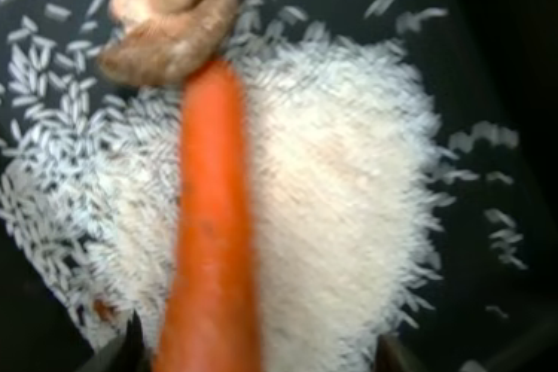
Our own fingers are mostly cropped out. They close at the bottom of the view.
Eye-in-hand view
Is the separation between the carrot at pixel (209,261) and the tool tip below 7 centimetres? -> Yes.
